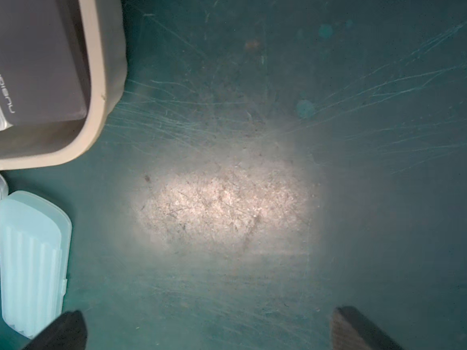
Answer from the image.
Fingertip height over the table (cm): 13.7
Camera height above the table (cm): 20.0
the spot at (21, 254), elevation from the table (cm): 1.8
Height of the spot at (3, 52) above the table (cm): 5.6
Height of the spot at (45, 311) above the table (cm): 1.9
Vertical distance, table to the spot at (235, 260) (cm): 0.0
